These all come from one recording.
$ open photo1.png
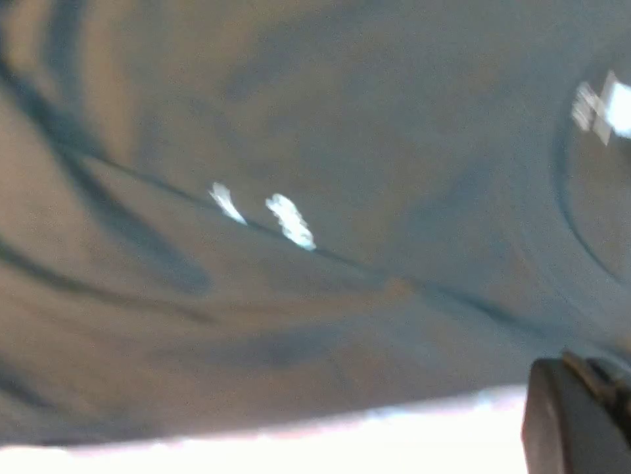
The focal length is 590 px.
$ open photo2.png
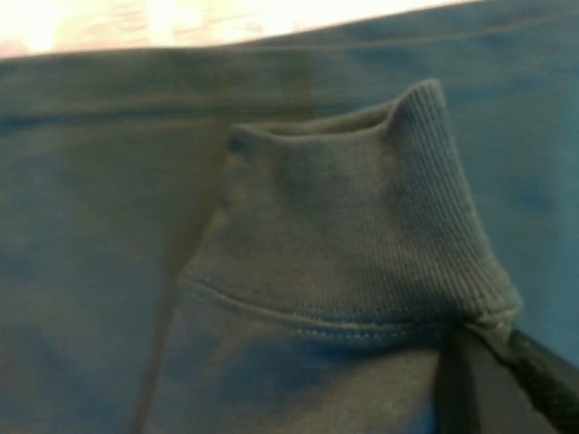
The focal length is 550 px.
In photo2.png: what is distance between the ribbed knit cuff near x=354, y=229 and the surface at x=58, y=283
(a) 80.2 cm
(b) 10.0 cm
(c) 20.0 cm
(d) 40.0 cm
b

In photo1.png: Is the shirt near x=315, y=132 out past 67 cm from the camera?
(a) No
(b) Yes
a

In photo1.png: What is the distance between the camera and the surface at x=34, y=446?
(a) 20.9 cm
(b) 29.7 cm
b

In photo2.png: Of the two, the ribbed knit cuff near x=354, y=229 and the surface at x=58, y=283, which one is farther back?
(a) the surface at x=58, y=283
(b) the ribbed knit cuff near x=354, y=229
a

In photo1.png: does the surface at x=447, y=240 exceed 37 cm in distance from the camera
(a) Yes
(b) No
b

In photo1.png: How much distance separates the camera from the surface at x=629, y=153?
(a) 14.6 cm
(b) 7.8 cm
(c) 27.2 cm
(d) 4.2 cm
c

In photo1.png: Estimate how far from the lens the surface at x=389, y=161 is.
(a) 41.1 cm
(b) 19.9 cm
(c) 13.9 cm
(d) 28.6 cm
d

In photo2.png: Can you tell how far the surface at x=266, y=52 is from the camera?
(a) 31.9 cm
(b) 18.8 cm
b

